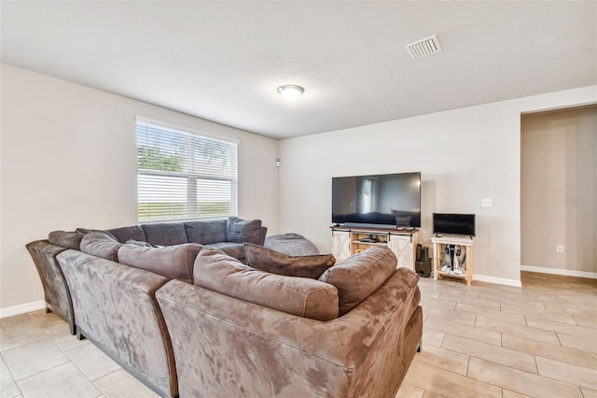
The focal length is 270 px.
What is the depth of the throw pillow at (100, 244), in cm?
213.1
